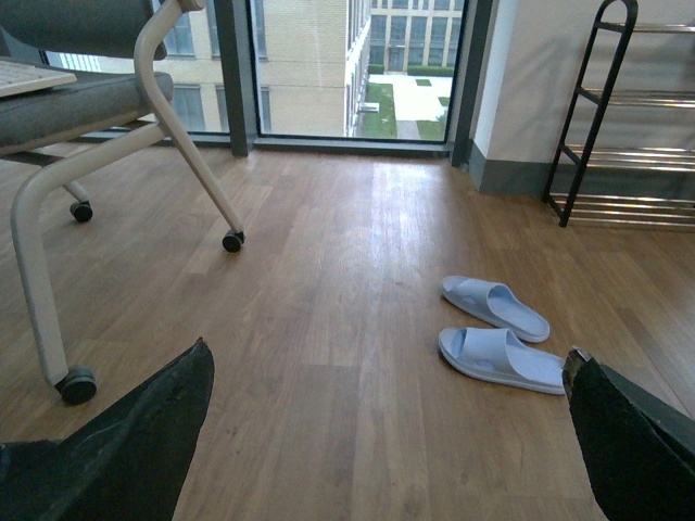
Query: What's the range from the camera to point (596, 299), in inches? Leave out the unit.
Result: 36.9
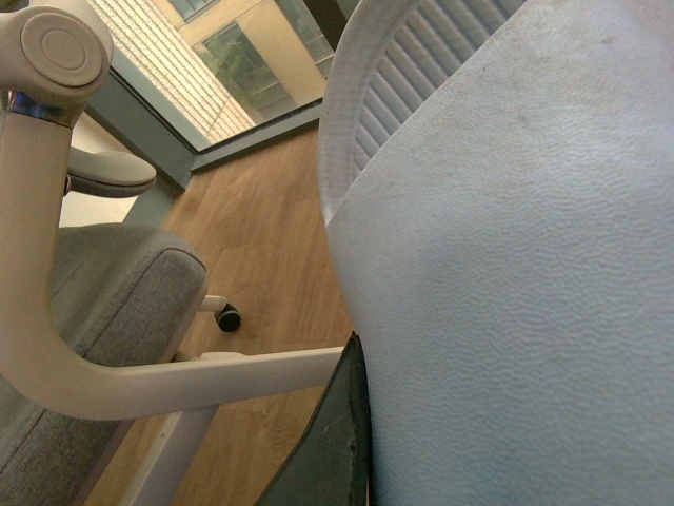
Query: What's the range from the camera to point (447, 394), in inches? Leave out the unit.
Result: 2.5
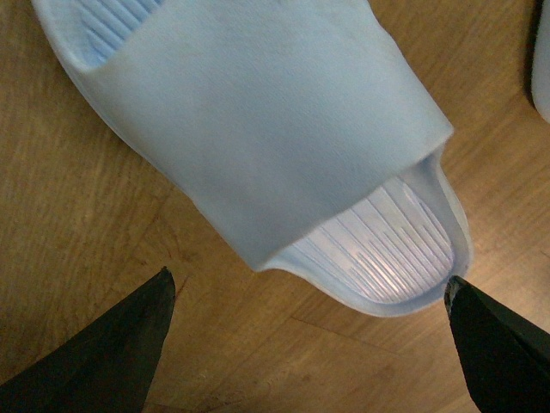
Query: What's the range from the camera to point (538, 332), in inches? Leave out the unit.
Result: 2.8
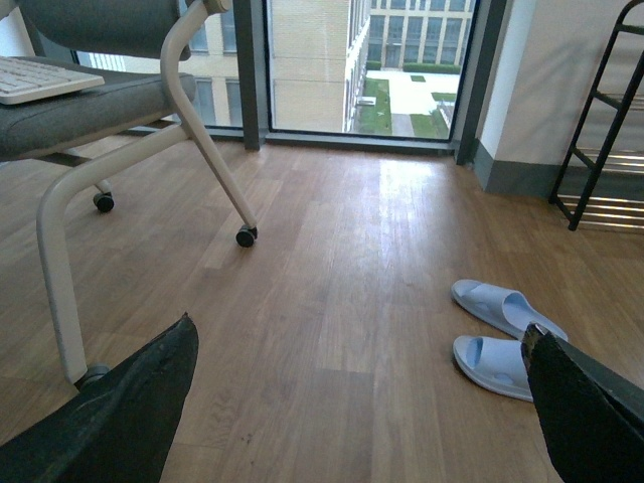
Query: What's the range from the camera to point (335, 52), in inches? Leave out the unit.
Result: 64.3
